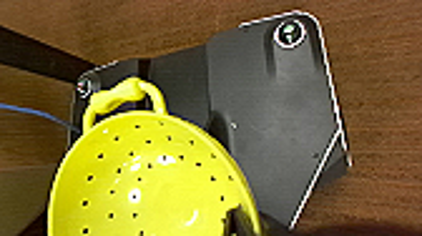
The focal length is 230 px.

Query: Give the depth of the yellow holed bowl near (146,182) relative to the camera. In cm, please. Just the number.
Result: 15.7
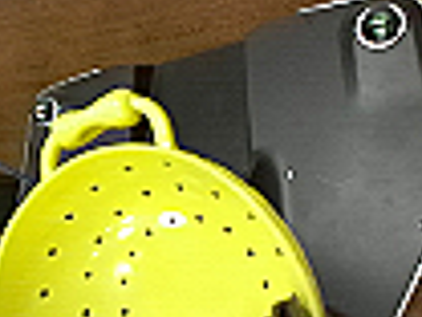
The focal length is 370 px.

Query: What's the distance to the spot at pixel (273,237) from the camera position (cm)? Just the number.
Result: 12.7
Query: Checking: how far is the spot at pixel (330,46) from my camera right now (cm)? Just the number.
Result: 43.5
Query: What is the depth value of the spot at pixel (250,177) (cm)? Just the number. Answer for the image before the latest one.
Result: 40.9
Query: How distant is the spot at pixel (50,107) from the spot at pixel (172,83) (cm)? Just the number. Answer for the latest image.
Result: 23.1
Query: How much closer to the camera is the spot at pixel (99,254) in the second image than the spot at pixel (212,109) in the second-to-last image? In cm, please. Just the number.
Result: 30.7
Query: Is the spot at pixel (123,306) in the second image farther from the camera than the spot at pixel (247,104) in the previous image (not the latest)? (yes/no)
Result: no
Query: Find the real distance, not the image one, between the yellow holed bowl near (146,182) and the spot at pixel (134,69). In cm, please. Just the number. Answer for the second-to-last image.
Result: 49.2
